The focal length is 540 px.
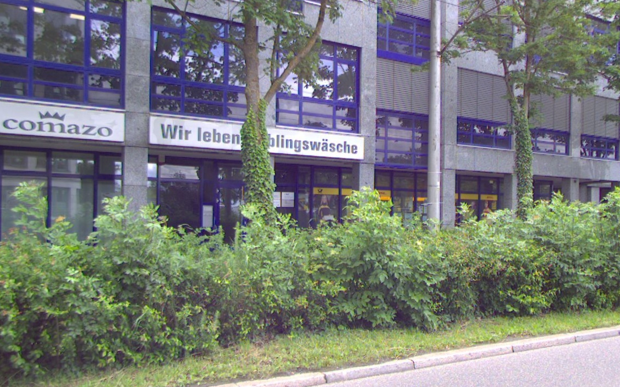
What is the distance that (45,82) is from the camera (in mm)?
13641

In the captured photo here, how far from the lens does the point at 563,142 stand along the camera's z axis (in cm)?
2361

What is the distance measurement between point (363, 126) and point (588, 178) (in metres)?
16.0

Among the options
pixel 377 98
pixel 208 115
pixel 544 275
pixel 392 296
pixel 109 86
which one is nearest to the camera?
pixel 392 296

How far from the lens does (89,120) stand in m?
13.7

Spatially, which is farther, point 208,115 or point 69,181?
point 69,181

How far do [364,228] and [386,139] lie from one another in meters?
13.4

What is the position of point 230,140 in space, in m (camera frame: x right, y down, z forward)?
(-2.26, -1.46, 15.58)

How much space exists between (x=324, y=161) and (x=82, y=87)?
30.3 ft

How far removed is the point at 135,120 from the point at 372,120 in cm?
837

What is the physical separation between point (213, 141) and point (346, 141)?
14.7 ft

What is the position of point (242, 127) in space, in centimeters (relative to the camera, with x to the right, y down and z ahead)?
(-141, -135, 1155)

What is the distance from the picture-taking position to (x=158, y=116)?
574 inches

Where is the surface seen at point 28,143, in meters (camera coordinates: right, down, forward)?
(-8.01, -1.36, 15.61)

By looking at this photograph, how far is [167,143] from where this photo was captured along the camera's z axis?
1485cm

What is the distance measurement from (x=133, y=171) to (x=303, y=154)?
5.21 meters

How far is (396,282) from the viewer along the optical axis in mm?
6395

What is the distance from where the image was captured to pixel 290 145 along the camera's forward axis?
652 inches

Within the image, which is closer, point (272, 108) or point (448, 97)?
point (272, 108)

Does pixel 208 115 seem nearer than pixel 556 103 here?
Yes

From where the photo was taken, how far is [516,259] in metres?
7.52

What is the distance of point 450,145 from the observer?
65.8 feet

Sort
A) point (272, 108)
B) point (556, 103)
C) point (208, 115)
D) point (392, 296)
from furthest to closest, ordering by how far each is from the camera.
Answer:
point (556, 103) → point (272, 108) → point (208, 115) → point (392, 296)
